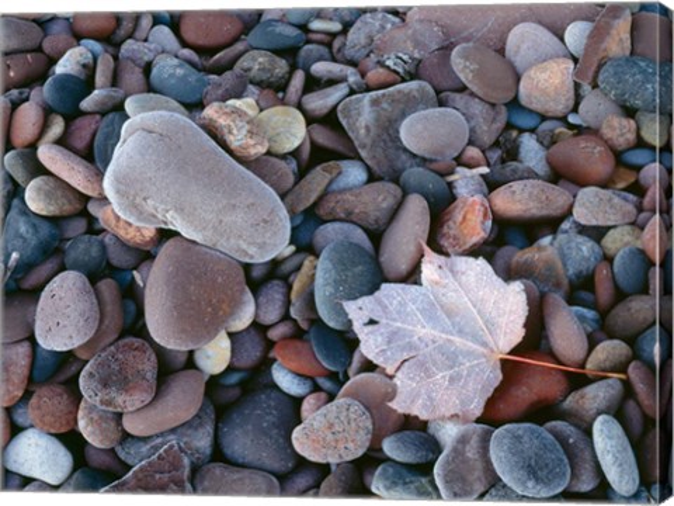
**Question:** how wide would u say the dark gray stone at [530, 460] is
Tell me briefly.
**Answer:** Around 33 millimeters across.

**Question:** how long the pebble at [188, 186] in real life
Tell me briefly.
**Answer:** 99 millimeters.

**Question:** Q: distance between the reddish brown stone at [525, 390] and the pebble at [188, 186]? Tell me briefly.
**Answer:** Just about 199 millimeters.

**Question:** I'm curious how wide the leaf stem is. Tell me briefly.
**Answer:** Probably around 2 millimeters.

